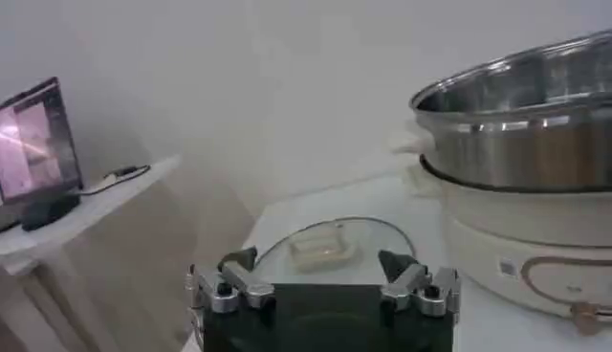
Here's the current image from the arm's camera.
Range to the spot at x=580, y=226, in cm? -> 26.1 cm
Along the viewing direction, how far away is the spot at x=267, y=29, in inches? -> 27.5 in
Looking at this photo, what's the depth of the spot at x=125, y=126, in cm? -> 87.2 cm
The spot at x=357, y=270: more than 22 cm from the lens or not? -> yes
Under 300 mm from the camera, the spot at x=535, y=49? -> no
